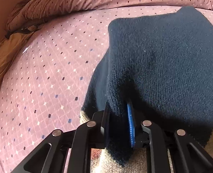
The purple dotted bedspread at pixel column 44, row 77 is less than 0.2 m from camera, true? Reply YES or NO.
NO.

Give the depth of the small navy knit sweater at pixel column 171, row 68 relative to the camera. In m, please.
0.114 m.

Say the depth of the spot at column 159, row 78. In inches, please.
4.5 in.

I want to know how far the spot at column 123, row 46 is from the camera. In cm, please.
15.6 cm.

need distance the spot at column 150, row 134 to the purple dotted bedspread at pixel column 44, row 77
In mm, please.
305 mm.

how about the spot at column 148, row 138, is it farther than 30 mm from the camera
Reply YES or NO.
YES.

